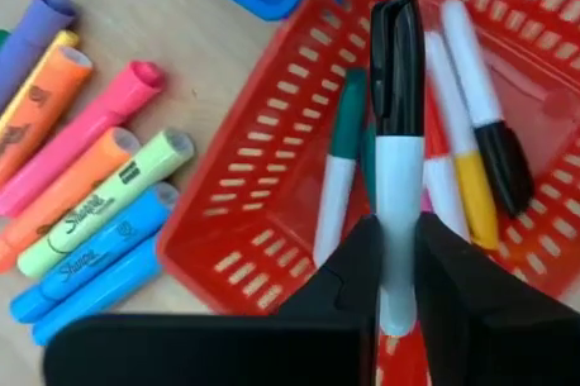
Please check if the blue marker at pixel column 134, row 225's width goes beyond 3 cm. Yes or no? -> no
